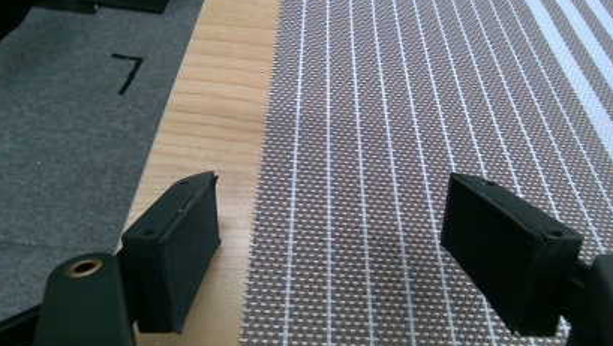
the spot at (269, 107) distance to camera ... 13.6 centimeters
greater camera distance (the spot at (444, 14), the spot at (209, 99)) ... the spot at (444, 14)
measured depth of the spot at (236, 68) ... 14.5 centimeters
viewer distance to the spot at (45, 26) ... 107.0 centimeters
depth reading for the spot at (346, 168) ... 12.5 centimeters
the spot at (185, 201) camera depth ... 7.5 centimeters
